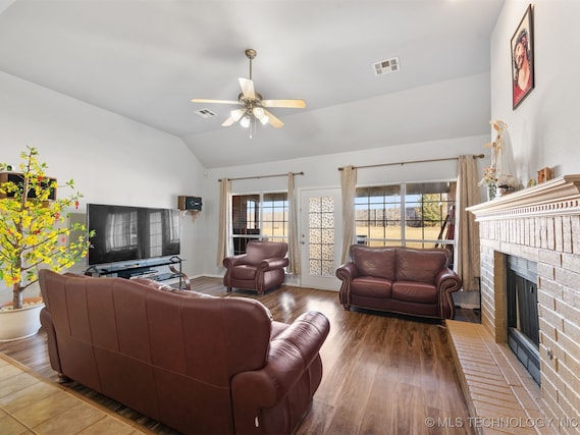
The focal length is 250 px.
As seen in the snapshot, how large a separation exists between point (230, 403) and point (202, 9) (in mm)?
3145

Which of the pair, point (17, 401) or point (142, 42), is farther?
point (142, 42)

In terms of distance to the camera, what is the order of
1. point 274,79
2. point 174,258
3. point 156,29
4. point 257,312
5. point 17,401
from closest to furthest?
point 257,312, point 17,401, point 156,29, point 274,79, point 174,258

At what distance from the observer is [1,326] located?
272 cm

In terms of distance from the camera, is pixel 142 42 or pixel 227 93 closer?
pixel 142 42

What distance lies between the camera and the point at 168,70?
3312mm

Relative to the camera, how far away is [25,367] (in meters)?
2.24

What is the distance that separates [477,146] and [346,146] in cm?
206

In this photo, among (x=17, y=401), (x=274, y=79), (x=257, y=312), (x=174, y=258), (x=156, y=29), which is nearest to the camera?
(x=257, y=312)

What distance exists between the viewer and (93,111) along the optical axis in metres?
4.21

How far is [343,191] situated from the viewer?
16.0ft

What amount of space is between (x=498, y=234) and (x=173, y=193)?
5.67 meters

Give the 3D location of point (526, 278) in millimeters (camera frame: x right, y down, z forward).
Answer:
(1868, 484, 2048)

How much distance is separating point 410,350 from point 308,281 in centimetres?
276

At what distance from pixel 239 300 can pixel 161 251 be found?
425 cm

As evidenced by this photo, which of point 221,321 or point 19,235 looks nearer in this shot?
point 221,321

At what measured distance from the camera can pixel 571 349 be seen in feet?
4.29

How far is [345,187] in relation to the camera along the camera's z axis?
485 cm

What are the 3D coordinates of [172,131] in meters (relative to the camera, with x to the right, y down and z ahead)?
(-2.54, -1.85, 5.45)

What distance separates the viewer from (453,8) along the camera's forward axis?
2.38m

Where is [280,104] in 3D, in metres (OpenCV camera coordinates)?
(-0.11, -1.30, 2.91)

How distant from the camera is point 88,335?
68.3 inches

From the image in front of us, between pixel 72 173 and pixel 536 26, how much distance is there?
224 inches
